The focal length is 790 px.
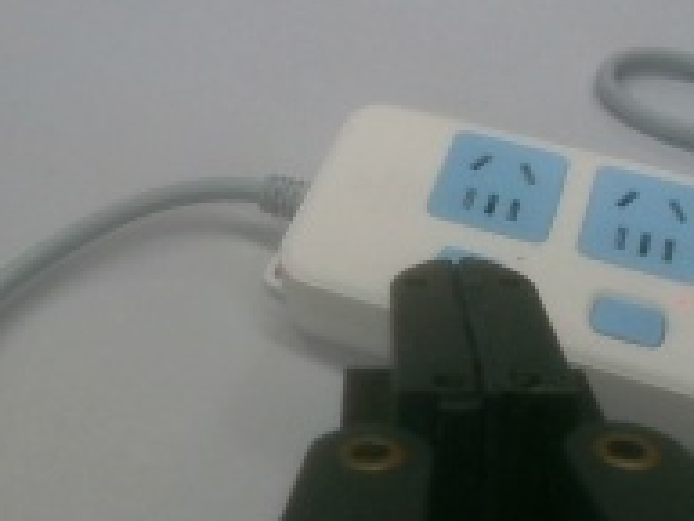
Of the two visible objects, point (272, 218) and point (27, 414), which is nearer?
point (27, 414)

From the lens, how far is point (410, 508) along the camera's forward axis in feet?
0.21

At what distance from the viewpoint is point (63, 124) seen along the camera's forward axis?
28.1 centimetres

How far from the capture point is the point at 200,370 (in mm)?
222

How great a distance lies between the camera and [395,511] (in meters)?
0.06

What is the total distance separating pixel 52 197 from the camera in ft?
0.86

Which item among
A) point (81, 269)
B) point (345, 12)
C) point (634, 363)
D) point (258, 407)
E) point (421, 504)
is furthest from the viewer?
point (345, 12)

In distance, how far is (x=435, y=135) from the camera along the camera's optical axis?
23.2cm

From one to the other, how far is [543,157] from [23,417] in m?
0.16

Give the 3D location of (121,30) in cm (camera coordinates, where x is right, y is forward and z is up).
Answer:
(-8.7, 30.9, 8.9)

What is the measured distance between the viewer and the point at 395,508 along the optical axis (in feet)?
0.21

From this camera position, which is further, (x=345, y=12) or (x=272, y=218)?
(x=345, y=12)

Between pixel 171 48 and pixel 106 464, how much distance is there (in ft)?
0.54

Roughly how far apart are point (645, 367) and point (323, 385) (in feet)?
0.28

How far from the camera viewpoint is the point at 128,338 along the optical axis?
229 mm

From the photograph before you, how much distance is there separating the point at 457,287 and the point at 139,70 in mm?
213

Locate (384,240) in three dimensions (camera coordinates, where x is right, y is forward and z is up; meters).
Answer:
(0.010, 0.209, 0.005)

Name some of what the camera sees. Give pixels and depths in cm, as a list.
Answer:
- power strip [634,287]: 19.7 cm
